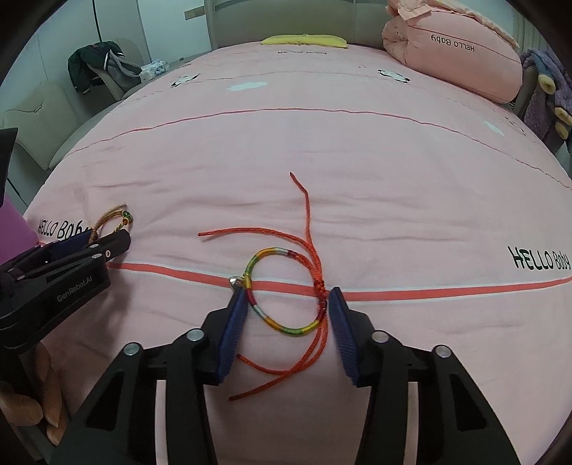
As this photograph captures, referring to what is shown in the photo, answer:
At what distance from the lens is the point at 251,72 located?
407 mm

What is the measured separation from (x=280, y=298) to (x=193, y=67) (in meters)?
0.938

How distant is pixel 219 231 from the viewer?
13.6cm

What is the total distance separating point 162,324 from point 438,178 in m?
0.244

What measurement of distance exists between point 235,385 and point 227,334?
32mm

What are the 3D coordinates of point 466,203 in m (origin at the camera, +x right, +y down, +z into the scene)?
(0.159, -0.036, 0.145)

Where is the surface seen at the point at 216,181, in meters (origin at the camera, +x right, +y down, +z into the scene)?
(-0.058, -0.050, 0.166)

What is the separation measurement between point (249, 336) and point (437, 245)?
0.131 m

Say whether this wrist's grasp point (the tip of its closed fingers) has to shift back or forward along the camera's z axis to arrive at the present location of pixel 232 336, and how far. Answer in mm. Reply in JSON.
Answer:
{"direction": "back", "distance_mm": 45}

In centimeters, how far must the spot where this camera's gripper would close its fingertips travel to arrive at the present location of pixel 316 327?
3.0

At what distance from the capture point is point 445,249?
122 mm

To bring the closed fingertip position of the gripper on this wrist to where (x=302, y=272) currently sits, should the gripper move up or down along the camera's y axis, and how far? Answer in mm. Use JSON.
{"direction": "up", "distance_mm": 21}

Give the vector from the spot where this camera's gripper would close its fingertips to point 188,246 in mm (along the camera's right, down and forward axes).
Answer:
(-65, -35, 2)

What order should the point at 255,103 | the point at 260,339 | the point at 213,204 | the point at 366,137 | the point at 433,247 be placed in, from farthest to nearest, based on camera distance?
the point at 255,103 → the point at 366,137 → the point at 213,204 → the point at 433,247 → the point at 260,339

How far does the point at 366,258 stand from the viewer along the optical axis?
123 mm

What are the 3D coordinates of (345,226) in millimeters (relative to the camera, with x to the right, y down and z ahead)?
(36, -11, 136)

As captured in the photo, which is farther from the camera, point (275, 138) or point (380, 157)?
point (275, 138)

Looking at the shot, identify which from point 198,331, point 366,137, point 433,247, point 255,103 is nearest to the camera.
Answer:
point 198,331

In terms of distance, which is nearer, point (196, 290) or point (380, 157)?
point (196, 290)

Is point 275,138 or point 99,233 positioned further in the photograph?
point 275,138

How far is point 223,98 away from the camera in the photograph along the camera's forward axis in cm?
29.8

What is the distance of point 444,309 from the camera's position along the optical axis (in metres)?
0.101

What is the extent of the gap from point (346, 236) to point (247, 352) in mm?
88

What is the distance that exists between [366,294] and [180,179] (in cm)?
17.4

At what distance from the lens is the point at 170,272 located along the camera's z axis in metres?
0.122

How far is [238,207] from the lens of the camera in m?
0.149

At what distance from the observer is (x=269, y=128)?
215 mm
